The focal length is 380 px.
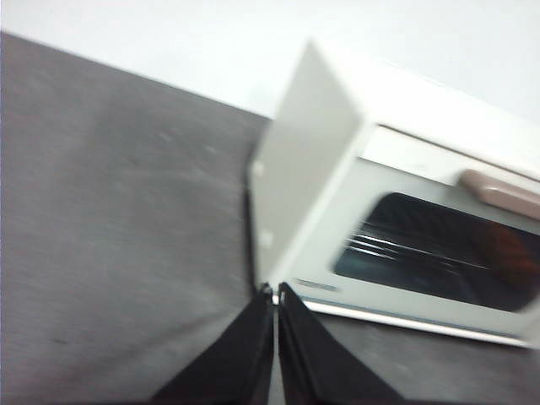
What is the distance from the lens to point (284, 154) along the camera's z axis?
36.0 cm

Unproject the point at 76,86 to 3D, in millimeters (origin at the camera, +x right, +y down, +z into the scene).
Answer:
(-284, -166, 547)

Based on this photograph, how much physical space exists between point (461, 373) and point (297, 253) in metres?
0.232

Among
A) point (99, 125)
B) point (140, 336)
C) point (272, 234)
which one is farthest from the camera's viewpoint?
point (99, 125)

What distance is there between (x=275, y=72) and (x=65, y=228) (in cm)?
46.9

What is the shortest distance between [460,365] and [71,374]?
0.353 m

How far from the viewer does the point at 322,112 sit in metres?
0.294

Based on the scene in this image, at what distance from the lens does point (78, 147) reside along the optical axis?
436 mm

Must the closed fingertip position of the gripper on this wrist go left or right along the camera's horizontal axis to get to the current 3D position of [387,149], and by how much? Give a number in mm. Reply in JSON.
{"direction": "right", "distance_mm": 69}

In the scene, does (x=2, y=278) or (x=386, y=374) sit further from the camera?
(x=386, y=374)

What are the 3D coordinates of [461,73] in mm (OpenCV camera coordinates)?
(344, -240, 717)

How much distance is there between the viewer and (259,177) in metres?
0.430

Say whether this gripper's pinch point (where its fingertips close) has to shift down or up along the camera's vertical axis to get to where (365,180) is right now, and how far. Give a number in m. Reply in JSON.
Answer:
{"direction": "up", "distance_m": 0.045}

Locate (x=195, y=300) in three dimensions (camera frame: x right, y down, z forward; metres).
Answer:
(-0.069, 0.084, 0.328)

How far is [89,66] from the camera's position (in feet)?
2.022

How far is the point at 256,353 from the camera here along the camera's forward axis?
0.262 ft

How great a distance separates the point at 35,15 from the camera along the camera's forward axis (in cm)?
58.8

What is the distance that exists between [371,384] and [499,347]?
18.20 inches

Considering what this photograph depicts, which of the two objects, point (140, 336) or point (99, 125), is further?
point (99, 125)

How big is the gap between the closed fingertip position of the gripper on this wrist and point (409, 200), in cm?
17.9

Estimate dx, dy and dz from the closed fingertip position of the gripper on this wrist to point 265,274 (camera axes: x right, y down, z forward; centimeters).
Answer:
(-1.0, 3.1, 20.1)

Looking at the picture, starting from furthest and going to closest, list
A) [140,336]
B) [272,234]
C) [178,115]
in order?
[178,115] → [272,234] → [140,336]

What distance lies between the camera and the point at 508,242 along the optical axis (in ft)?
1.033

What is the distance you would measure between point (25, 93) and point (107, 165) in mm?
168

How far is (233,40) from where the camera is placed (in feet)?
2.113

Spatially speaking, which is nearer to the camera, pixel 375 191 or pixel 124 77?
pixel 375 191

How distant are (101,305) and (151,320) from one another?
3.8 cm
